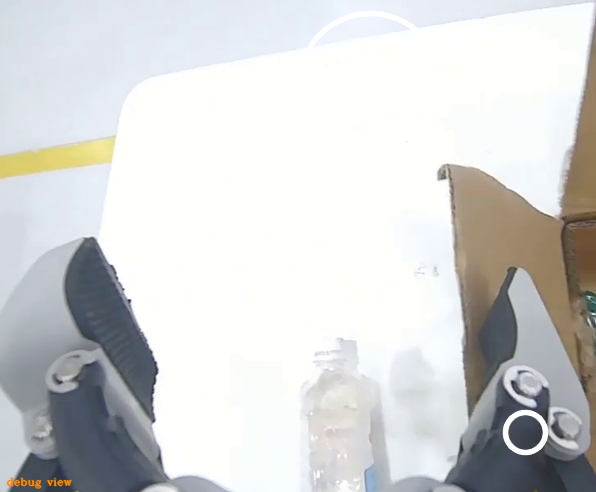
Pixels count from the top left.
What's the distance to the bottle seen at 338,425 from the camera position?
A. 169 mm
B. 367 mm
B. 367 mm
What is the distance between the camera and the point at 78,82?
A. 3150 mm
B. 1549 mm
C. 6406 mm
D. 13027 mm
B. 1549 mm
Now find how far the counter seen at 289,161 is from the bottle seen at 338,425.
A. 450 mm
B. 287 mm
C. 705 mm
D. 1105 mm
B. 287 mm
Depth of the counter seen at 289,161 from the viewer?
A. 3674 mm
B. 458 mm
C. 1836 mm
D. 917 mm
B. 458 mm
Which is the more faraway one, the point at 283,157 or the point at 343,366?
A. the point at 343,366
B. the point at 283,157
B. the point at 283,157
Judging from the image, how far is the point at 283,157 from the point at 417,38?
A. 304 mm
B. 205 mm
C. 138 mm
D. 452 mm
B. 205 mm
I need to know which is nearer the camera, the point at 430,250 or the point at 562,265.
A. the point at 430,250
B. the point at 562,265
B. the point at 562,265
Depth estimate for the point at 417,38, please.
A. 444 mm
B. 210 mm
A. 444 mm
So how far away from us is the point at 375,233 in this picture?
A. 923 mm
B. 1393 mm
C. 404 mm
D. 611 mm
C. 404 mm
